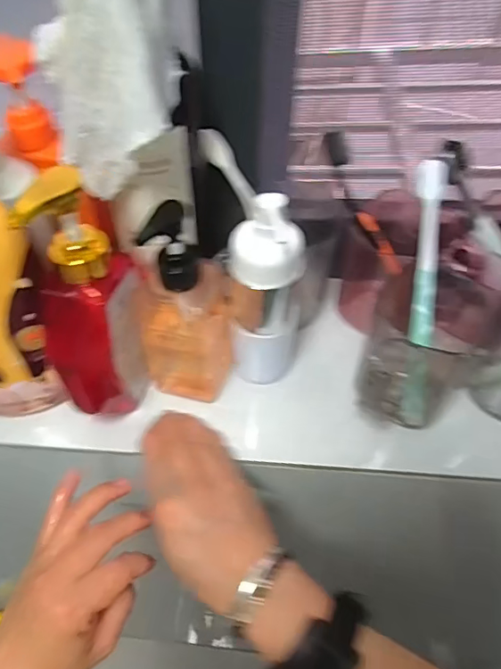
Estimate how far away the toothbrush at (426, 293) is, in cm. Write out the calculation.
Edges: (434, 158), (409, 426)
Real span across the line of sight ≈ 19.2 cm
Span in pixels = √((434 - 409)² + (426 - 158)²) = 269 px
Focal length ≈ 510 px
Depth = focal length × real span / span in pixels = 510 × 19.2 / 269 = 36.4 cm
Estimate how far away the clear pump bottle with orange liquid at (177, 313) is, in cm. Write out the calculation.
Edges: (177, 200), (191, 398)
Real span across the line of sight ≈ 14.8 cm
Span in pixels = √((191 - 177)² + (398 - 200)²) = 198 px
Depth = focal length × real span / span in pixels = 510 × 14.8 / 198 = 38.1 cm
